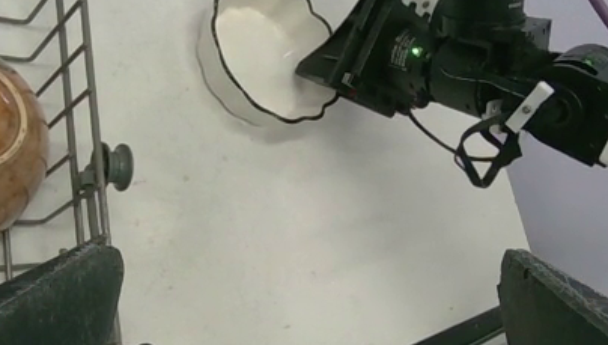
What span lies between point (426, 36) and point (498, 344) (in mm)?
399

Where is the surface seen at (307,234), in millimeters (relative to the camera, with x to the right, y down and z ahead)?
(4, 56, 591)

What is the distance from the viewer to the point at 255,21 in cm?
60.9

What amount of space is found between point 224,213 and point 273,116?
0.295ft

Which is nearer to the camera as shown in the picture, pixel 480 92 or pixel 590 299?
pixel 590 299

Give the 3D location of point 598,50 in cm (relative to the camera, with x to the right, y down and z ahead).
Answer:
(20.1, -8.3, 43.7)

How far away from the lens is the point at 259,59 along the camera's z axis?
602 millimetres

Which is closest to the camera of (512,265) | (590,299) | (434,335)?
(590,299)

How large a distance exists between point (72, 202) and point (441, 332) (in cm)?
42.1

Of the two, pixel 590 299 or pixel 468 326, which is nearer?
pixel 590 299

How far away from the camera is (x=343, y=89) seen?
556mm

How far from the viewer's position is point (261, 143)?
0.582 meters

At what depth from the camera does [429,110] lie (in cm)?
76.3

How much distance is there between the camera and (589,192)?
81.5 centimetres

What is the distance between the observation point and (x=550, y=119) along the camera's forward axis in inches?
17.12

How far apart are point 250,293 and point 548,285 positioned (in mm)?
435

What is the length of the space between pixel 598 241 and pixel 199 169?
1.792 ft

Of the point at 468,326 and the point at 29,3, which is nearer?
the point at 29,3

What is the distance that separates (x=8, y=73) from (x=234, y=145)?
0.215 m

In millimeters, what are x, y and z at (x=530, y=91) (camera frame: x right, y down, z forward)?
(153, -55, 435)

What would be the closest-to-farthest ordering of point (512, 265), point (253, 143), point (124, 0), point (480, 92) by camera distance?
point (512, 265) → point (480, 92) → point (124, 0) → point (253, 143)

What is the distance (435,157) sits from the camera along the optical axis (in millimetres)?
749

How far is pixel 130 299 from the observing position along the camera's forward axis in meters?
0.465
